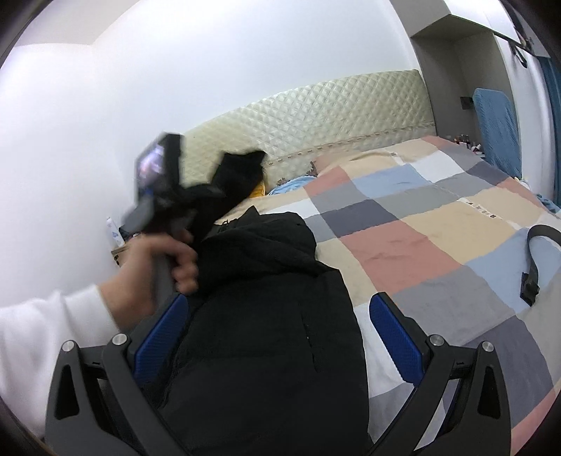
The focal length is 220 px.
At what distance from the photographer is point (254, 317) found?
0.321 metres

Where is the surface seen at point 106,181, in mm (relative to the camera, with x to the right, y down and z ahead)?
(-1332, -384, 1241)

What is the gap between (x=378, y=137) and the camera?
0.985m

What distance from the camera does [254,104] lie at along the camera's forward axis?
40.29 inches

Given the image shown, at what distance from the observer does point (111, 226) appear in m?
1.121

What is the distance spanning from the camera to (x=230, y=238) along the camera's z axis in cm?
42.7

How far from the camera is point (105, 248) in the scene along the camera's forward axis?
3.816ft

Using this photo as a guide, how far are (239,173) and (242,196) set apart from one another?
0.036 m

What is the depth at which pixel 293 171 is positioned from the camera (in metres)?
1.139

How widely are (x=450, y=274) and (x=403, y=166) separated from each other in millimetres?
573

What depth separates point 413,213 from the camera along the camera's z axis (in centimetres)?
50.8

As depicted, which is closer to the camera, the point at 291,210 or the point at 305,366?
the point at 305,366

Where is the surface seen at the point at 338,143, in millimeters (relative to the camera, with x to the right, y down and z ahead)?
(315, -462, 1040)

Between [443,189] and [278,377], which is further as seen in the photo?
[443,189]

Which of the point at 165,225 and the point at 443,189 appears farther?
the point at 443,189

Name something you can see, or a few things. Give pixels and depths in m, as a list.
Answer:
- black padded jacket [263,333]: 0.288 m

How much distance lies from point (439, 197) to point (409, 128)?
0.658 m

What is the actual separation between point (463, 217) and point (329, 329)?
459 mm
